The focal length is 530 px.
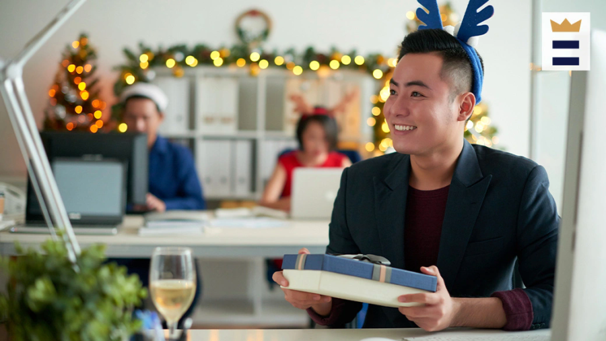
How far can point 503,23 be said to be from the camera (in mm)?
4906

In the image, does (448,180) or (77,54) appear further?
(77,54)

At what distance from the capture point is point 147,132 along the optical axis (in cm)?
316

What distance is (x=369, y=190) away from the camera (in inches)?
54.6

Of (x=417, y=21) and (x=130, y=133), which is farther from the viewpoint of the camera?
(x=417, y=21)

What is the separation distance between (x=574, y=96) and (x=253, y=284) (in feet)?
11.5

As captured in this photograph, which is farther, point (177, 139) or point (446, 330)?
point (177, 139)

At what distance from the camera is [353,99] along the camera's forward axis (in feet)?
13.8

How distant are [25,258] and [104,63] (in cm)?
415

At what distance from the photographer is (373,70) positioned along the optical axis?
13.8ft

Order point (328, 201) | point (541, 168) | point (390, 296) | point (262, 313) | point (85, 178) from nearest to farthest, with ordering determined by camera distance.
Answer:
point (390, 296) < point (541, 168) < point (85, 178) < point (328, 201) < point (262, 313)

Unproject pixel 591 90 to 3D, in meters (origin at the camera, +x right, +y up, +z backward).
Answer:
(0.36, 0.10, -0.66)

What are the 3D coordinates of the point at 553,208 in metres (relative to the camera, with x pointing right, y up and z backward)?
(0.58, -0.09, -1.21)

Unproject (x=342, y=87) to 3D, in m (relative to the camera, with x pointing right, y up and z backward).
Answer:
(0.32, 0.66, -4.21)

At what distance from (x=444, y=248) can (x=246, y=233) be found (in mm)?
1109

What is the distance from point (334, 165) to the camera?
3.45 m

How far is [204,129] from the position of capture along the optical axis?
4.18 metres

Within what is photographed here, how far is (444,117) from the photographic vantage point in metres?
1.30

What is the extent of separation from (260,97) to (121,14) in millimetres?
1428

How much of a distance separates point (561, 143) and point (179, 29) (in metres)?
3.35

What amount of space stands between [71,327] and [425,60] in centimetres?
103

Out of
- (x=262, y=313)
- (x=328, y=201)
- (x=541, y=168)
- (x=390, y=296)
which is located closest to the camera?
(x=390, y=296)

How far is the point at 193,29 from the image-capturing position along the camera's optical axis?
179 inches
